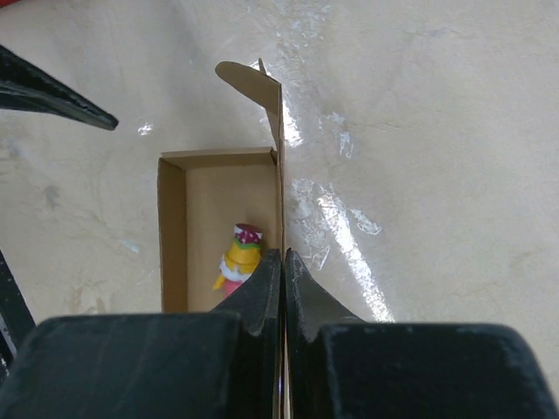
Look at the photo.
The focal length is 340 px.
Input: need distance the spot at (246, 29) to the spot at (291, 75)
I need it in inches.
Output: 2.5 in.
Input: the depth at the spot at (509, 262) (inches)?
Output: 12.2 in.
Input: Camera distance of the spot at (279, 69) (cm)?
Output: 32.2 cm.
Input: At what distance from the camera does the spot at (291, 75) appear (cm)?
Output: 32.2 cm.
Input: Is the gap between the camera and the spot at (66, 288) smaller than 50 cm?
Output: Yes.
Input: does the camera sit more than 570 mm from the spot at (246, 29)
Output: No.
